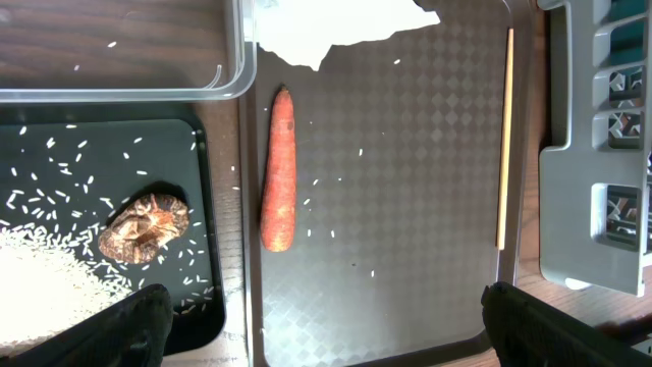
Query: From the camera's view, is the carrot to the left of my hand? Reply YES or NO.
Result: YES
Query: Should a helper move the black tray at column 363, row 299 left or right, as seen here, to put it in line with the gripper?
Result: left
Query: For the carrot to reach the black tray at column 363, row 299, which vertical direction in the image does it need to move?
Result: down
